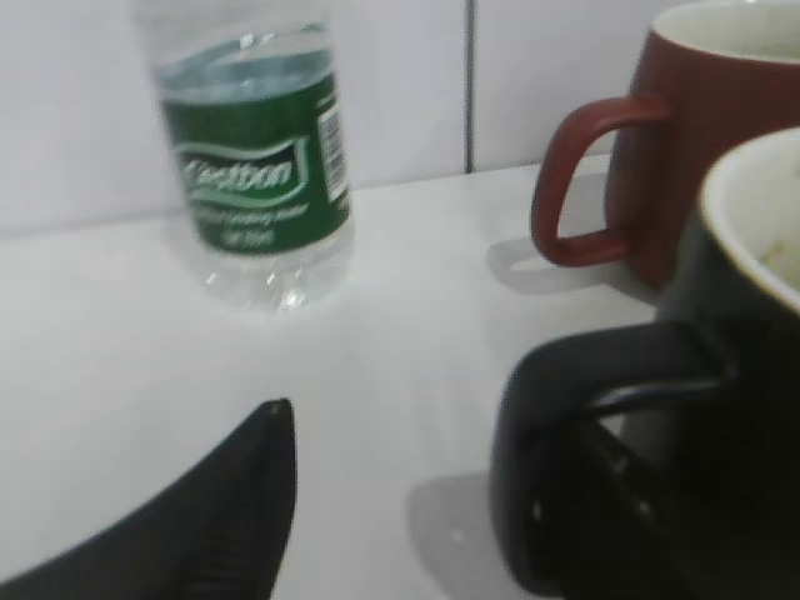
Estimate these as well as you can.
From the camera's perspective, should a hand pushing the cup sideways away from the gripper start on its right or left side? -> Left
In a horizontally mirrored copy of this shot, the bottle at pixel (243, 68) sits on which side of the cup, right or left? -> Right
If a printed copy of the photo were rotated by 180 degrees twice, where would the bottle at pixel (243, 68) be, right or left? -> Left
